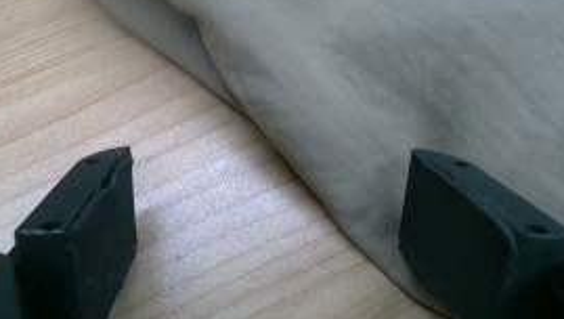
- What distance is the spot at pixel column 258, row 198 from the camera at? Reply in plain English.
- Roughly 11.3 cm from the viewpoint.
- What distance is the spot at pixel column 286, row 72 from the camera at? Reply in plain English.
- Roughly 10.3 cm from the viewpoint.
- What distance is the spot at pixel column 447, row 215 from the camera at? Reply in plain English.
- Roughly 8.2 cm from the viewpoint.
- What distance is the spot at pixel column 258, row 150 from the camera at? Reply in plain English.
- Roughly 11.9 cm from the viewpoint.
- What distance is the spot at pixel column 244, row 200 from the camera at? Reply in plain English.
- Roughly 11.3 cm from the viewpoint.
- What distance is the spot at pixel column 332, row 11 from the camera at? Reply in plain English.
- Roughly 12.1 cm from the viewpoint.
